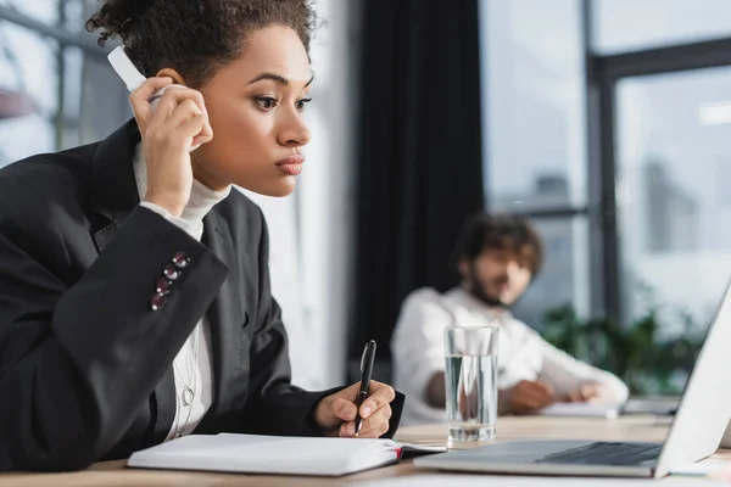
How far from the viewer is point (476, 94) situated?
4.79 meters

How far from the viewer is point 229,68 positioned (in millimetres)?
1369

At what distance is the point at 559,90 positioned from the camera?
4.77 metres

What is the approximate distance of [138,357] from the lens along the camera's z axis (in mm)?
1007

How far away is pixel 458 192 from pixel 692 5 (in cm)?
144

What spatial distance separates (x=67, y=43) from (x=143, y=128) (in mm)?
2179

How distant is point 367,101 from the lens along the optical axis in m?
5.09

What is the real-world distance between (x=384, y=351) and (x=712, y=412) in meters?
3.98

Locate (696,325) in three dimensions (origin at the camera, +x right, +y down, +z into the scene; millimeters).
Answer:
(1543, 384, 4363)

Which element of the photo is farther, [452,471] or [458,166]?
[458,166]

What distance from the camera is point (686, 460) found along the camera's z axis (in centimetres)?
100

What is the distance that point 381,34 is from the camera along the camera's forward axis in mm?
5070

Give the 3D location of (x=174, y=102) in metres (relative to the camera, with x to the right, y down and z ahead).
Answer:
(-0.24, -0.18, 1.19)

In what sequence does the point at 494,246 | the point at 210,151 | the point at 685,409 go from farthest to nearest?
the point at 494,246 > the point at 210,151 > the point at 685,409

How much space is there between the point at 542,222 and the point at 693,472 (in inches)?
154

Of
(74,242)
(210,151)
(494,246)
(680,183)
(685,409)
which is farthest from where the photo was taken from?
(680,183)

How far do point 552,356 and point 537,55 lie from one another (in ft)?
6.59

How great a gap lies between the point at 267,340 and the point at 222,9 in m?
0.56

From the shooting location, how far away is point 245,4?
1415 millimetres

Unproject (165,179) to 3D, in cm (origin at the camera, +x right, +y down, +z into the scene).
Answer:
(-24, -8, 112)

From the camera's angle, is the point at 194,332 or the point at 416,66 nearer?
the point at 194,332

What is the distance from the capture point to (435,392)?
9.50 ft

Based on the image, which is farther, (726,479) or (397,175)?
(397,175)
